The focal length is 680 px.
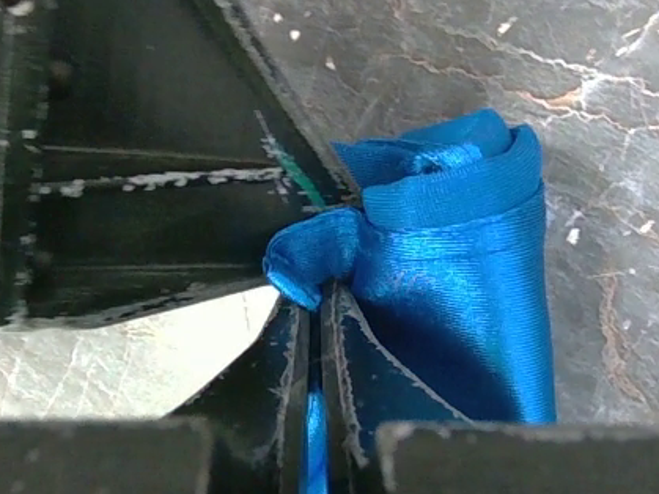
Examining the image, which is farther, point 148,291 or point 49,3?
point 148,291

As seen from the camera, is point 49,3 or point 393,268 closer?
point 49,3

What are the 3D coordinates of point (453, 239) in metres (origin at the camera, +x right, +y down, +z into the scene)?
(0.024, -0.001, 0.132)

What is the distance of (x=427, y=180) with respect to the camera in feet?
0.43

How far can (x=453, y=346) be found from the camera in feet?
0.44

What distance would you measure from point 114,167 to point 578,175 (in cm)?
10.7

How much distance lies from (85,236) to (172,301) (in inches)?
0.72

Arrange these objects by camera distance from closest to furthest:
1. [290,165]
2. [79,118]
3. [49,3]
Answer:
[49,3] → [79,118] → [290,165]

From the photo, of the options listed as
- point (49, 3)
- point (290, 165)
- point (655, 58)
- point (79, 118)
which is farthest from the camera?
point (655, 58)

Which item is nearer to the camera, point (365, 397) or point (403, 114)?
point (365, 397)

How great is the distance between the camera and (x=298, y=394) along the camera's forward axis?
0.09m

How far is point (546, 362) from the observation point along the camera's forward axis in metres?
0.14

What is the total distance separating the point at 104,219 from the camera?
0.11m

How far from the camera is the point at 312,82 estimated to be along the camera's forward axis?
0.598 feet

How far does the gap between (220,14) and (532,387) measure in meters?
0.09

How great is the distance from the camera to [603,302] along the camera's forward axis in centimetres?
15.9

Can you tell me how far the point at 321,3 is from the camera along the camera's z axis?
18.1 cm

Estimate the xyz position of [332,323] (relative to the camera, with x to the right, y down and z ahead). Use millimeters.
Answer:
(1, 13, 117)

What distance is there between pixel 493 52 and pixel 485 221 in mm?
56

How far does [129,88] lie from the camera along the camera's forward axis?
0.350 feet

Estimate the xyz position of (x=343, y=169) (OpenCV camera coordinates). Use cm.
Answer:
(0.3, -1.6, 13.5)

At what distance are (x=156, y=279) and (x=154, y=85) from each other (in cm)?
3.4

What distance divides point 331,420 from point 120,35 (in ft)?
0.22
